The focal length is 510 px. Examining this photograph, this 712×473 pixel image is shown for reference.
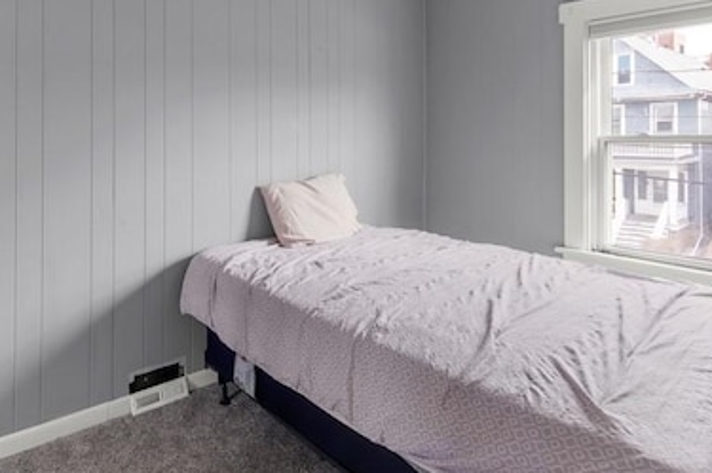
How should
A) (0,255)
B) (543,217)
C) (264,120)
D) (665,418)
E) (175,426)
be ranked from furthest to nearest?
1. (543,217)
2. (264,120)
3. (175,426)
4. (0,255)
5. (665,418)

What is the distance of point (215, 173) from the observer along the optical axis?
8.44 feet

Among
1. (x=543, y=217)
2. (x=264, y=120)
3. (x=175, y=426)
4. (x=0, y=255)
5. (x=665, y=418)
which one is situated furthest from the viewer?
(x=543, y=217)

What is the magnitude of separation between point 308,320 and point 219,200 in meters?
1.06

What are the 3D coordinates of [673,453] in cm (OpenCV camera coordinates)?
(60, 41, 115)

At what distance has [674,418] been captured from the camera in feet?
4.16

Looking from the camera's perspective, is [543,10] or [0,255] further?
[543,10]

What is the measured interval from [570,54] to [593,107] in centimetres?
33

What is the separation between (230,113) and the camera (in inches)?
102

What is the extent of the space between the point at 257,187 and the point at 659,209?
2.18 metres

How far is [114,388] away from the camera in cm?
229

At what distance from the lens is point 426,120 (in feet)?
12.5

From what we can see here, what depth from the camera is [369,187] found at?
11.4 ft

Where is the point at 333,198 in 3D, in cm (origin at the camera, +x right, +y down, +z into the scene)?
(-15, -23, 295)

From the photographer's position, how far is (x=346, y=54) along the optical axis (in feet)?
10.5

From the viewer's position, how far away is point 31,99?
1.88 m

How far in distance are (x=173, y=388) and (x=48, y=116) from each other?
1.39 meters

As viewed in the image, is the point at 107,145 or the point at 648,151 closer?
the point at 107,145

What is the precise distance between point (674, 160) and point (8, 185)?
323 cm

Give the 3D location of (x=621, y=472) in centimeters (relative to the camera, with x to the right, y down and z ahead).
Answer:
(51, 45, 114)

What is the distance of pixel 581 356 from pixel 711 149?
1.89 m

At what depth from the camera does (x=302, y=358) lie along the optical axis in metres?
1.83

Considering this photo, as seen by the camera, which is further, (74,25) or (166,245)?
(166,245)
